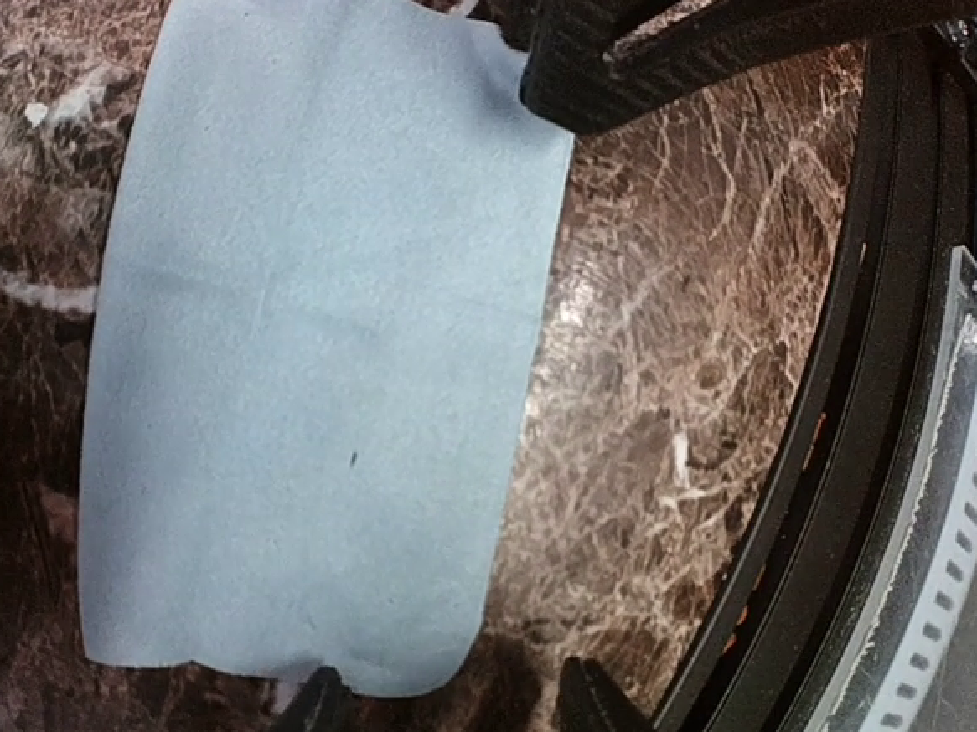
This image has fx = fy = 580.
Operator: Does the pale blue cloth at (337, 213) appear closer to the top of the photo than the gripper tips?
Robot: Yes.
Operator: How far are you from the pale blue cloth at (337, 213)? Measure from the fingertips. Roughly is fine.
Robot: 9 centimetres.
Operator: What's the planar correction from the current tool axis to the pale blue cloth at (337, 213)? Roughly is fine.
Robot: 2 centimetres left, then 7 centimetres up.
